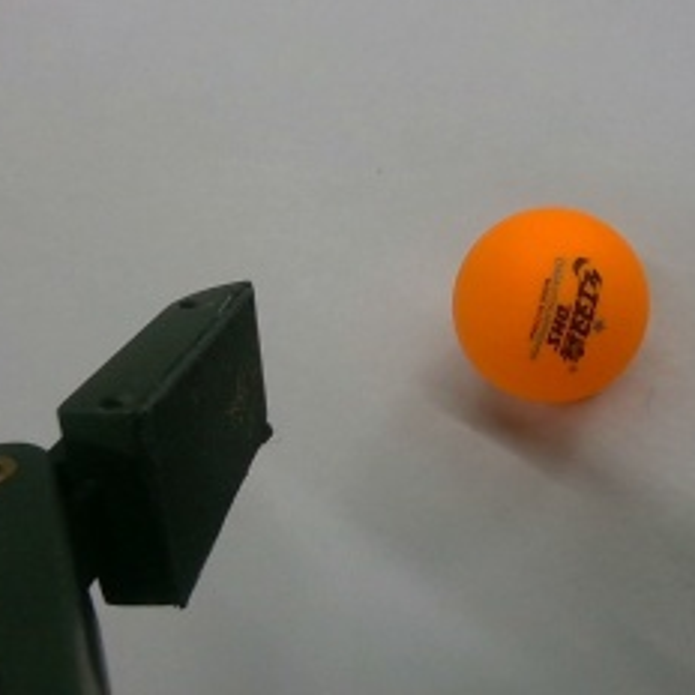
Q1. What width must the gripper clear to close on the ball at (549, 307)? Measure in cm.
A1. Approximately 3.7 cm.

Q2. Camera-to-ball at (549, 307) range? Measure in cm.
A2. Approximately 11.6 cm.

